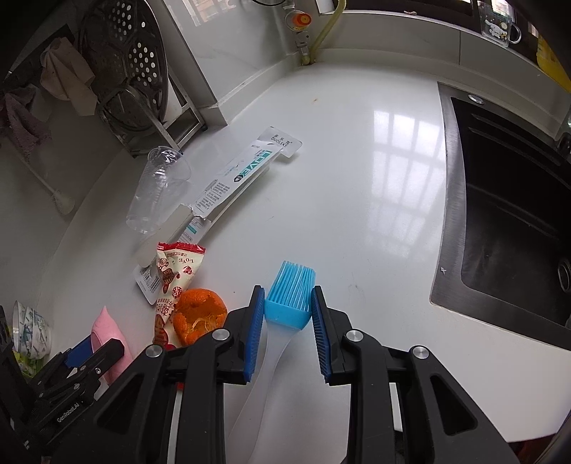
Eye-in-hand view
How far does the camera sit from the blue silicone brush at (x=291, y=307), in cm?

Looks like 11.6 centimeters.

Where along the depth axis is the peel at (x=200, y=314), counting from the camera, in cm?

I'd estimate 13.7 centimeters.

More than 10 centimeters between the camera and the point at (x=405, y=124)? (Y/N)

Y

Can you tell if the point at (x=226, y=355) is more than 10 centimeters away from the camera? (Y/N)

N

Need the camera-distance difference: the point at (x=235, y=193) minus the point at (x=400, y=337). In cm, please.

The point at (x=235, y=193) is 7.4 centimeters farther back.

